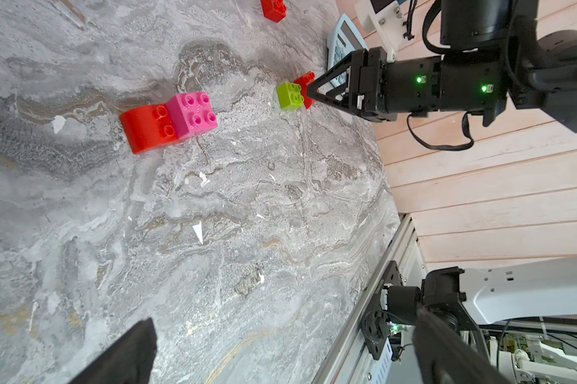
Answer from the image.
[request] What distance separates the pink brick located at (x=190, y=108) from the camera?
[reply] 8.9 in
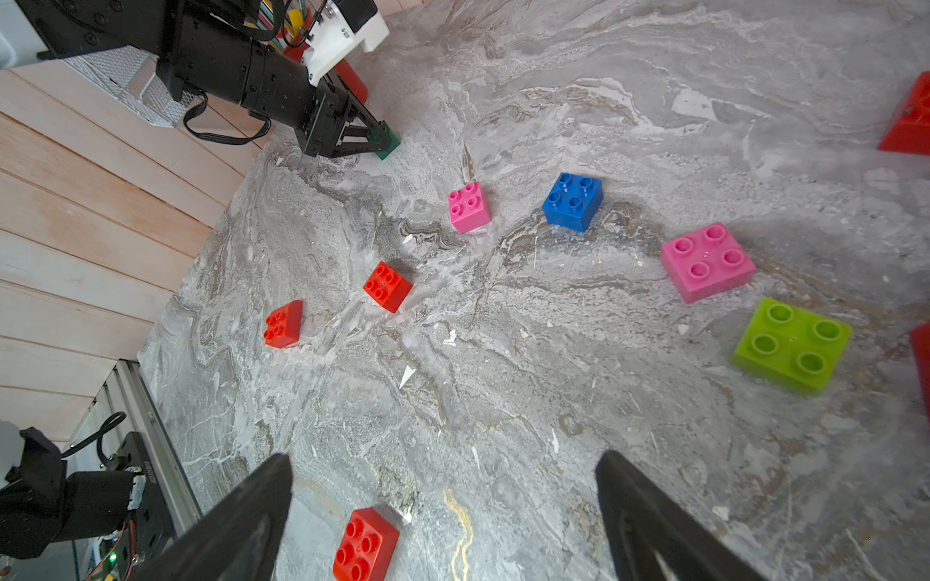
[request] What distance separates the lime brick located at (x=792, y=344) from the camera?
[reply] 6.1 in
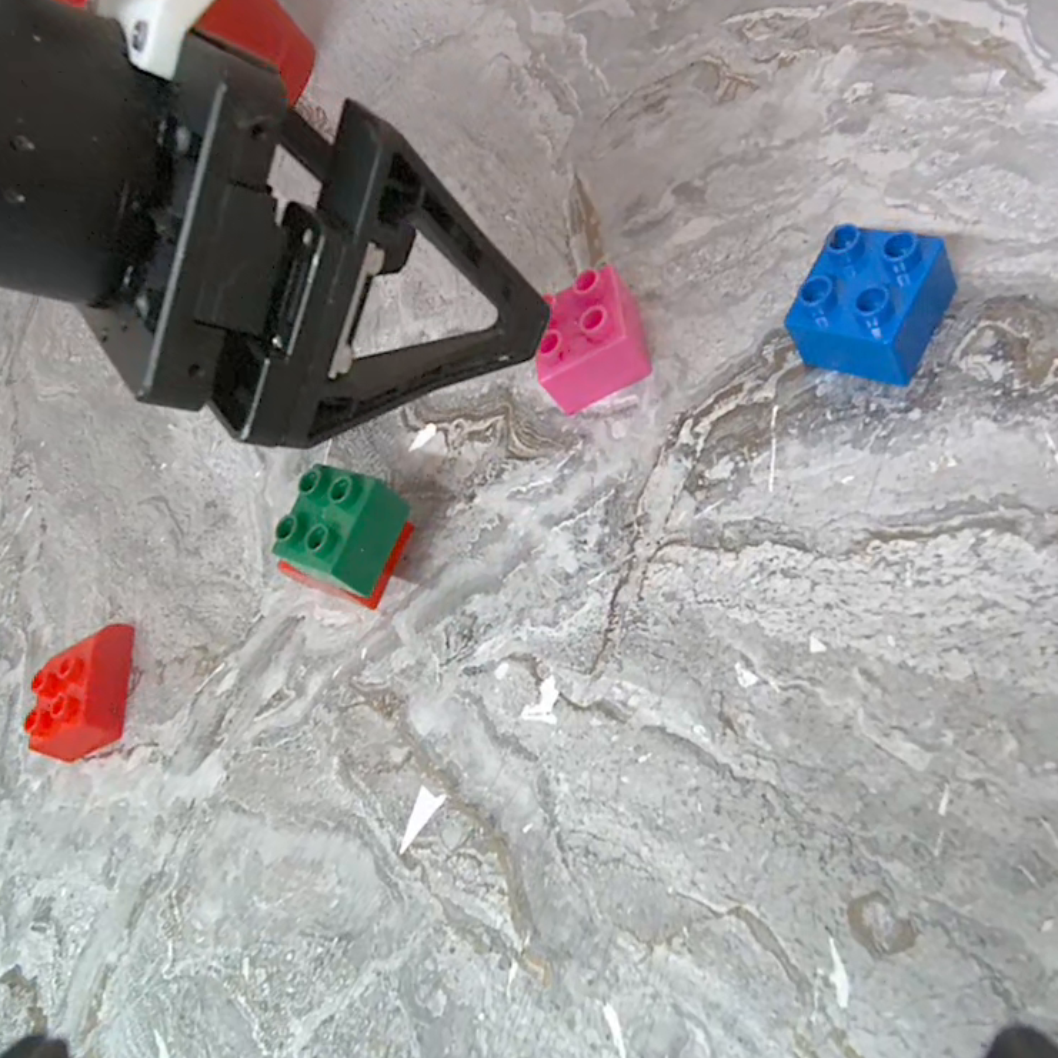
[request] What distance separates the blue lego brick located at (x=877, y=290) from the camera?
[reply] 9.9 in
